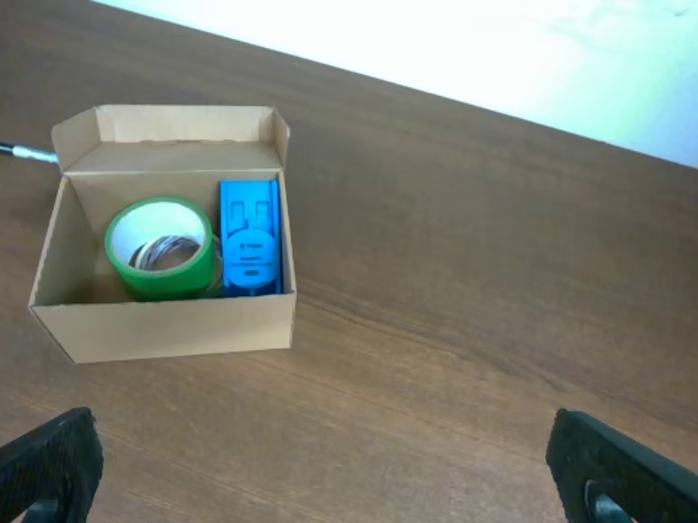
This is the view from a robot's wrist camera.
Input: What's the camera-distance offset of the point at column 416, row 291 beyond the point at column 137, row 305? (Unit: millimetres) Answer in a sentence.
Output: I'd say 167 mm.
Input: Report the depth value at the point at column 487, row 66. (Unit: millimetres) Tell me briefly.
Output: 669 mm, roughly.
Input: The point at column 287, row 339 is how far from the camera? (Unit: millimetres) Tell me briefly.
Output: Maybe 427 mm.
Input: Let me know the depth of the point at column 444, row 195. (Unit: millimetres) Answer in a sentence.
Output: The point at column 444, row 195 sits about 595 mm away.
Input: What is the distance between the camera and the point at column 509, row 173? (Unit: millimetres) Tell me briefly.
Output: Somewhere near 637 mm.
